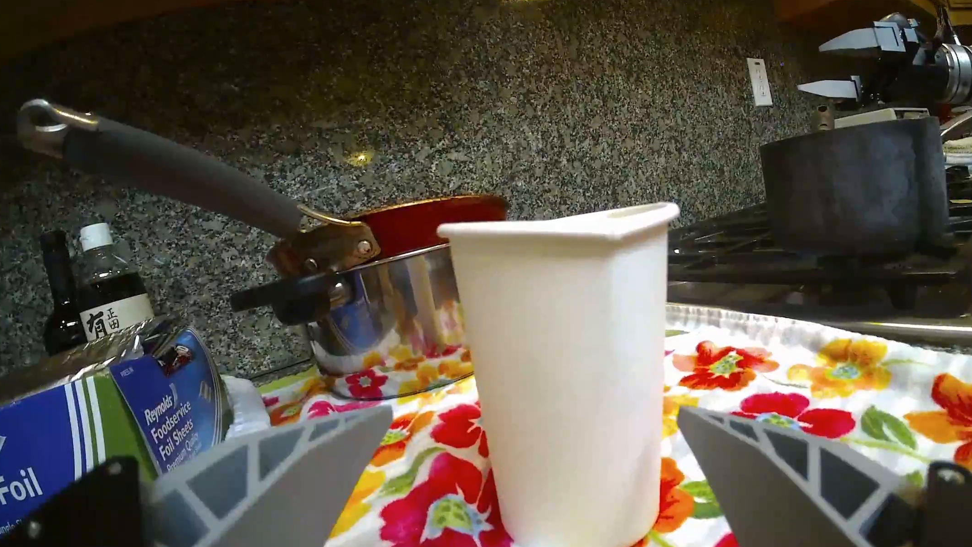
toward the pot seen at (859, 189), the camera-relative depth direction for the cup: farther
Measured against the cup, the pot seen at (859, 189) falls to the right in the image.
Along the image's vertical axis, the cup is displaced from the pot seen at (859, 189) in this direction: down.
